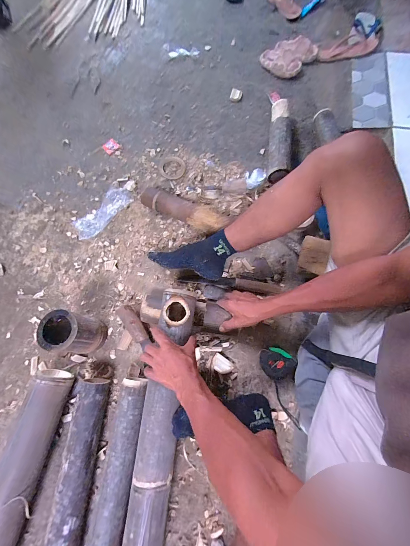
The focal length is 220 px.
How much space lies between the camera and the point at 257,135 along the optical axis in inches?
33.52

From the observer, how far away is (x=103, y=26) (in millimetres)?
1033

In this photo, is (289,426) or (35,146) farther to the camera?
(35,146)

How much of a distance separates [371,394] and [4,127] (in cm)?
139.7

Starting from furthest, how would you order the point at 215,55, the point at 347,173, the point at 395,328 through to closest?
the point at 215,55 → the point at 347,173 → the point at 395,328

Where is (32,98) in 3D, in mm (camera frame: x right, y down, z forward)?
(-688, -693, 885)

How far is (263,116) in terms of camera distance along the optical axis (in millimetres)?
879

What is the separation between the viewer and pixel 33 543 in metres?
0.489

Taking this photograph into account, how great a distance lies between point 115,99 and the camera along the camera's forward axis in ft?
2.806

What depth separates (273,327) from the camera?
64.3 centimetres

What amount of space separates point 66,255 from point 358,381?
817mm

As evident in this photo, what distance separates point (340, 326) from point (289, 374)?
0.649 ft

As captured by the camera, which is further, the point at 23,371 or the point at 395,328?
the point at 23,371

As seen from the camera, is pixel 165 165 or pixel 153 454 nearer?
pixel 153 454

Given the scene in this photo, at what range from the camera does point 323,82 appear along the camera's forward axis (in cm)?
85.3

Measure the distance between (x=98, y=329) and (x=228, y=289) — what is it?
0.373 meters

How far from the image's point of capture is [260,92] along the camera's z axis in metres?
0.891

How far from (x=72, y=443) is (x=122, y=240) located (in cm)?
54.5

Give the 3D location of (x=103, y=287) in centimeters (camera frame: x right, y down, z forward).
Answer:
(-31.0, 4.3, 68.1)

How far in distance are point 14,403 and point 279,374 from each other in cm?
69.6

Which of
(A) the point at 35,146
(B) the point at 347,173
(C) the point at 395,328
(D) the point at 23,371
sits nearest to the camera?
(C) the point at 395,328

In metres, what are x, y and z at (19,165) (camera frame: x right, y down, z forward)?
(-0.695, -0.403, 0.835)

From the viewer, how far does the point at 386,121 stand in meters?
0.769
